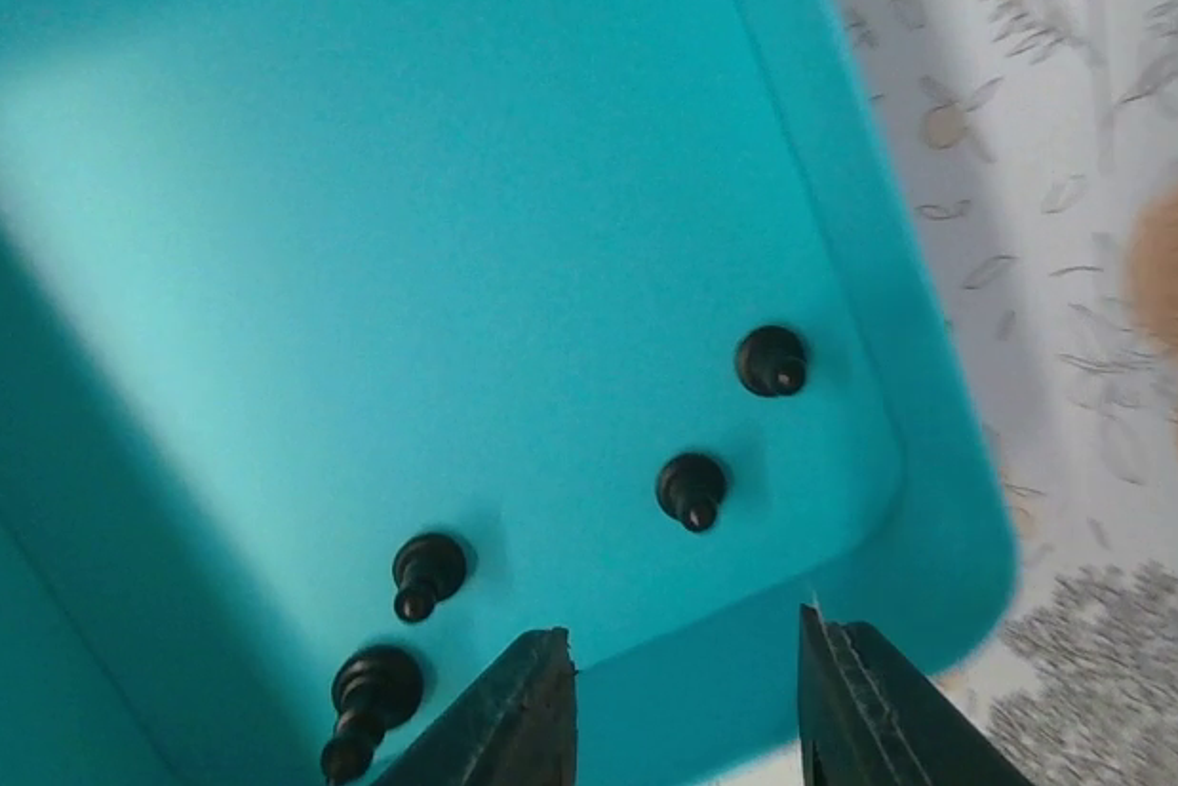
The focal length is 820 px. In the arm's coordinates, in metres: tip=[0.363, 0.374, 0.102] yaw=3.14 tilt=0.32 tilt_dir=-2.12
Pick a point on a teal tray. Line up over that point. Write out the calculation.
Teal tray: at (368, 193)
Spot straight below the gripper: (640, 465)
Offset right in the picture ≈ -0.054 m
Offset up in the picture ≈ 0.061 m
Picture right, in the arm's axes = (cos(yaw), sin(yaw)) = (cos(3.14), sin(3.14)) = (-1.000, 0.002)
Picture up, in the arm's axes = (-sin(yaw), cos(yaw)) = (-0.002, -1.000)
Move = offset right · picture right + offset up · picture up = -0.054 · (-1.000, 0.002) + 0.061 · (-0.002, -1.000) = (0.054, -0.061) m
Goal = tip + move = (0.363, 0.374) + (0.054, -0.061) = (0.417, 0.313) m
Distance to move = √(0.054² + (-0.061)²) = 0.081 m
Lined up to begin with (within 0.02 m)? 0.081 ≥ 0.02, so no
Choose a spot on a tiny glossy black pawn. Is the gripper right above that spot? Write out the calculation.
Tiny glossy black pawn: at (693, 484)
Spot straight below the gripper: (640, 465)
Offset right in the picture ≈ 0.011 m
Offset up in the picture ≈ -0.003 m
Picture right, in the arm's axes = (cos(yaw), sin(yaw)) = (cos(3.14), sin(3.14)) = (-1.000, 0.002)
Picture up, in the arm's axes = (-sin(yaw), cos(yaw)) = (-0.002, -1.000)
Move = offset right · picture right + offset up · picture up = 0.011 · (-1.000, 0.002) + (-0.003) · (-0.002, -1.000) = (-0.011, 0.003) m
Goal = tip + move = (0.363, 0.374) + (-0.011, 0.003) = (0.352, 0.377) m
Distance to move = √((-0.011)² + 0.003²) = 0.011 m
Lined up (within 0.02 m)? 0.011 < 0.02, so yes
